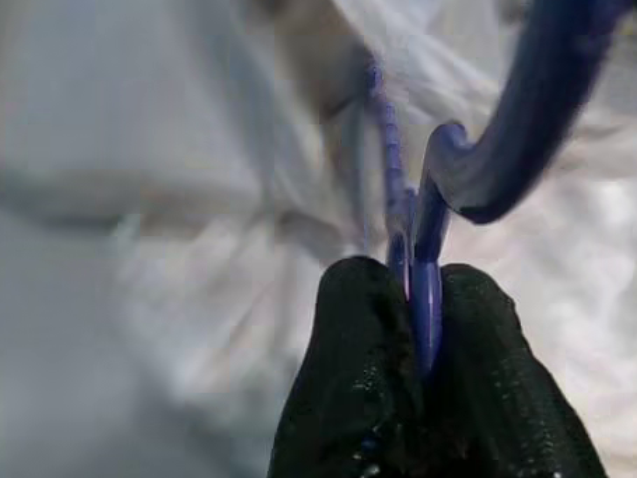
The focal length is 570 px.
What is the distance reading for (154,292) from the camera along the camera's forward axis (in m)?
0.221

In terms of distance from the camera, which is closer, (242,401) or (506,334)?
(506,334)

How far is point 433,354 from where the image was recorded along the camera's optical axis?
0.236ft

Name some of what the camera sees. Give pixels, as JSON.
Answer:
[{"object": "purple hanger", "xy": [546, 56]}]

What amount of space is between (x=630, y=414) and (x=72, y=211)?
0.258 meters

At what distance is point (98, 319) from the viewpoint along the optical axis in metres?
0.216

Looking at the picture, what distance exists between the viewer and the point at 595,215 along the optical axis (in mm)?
345

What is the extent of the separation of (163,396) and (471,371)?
0.157m

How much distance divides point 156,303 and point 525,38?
7.58 inches

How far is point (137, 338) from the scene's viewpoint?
211mm

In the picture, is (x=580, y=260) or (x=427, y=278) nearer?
(x=427, y=278)

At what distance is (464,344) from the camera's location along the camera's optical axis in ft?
0.226

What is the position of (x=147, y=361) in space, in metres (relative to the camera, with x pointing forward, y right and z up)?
(0.207, -0.061, -0.044)

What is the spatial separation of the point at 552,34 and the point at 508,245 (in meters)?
0.285

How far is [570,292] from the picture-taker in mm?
294

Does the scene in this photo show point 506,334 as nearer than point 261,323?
Yes

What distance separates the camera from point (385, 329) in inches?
2.72

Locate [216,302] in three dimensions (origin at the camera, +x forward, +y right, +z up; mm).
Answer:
(218, -39, -25)
